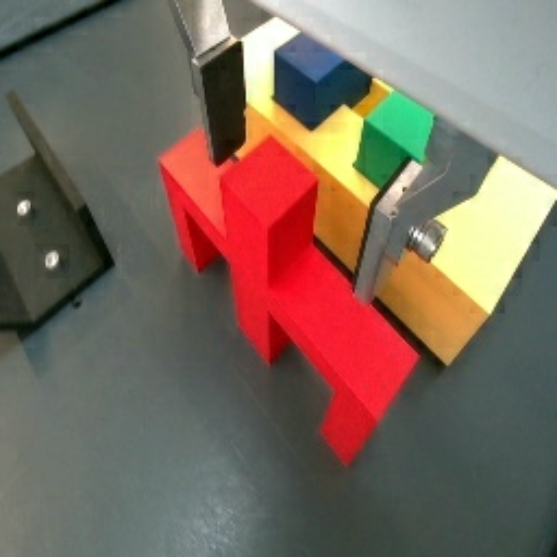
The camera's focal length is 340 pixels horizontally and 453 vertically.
Looking through the camera, the surface at (214, 98) is about 16 cm away.
Of the surface at (155, 497) and the surface at (333, 225), the shallower in depth is the surface at (155, 497).
Along the camera's viewing axis, the surface at (475, 462) is 19 cm out.
From the look of it, the surface at (510, 331) is 22 cm from the camera.
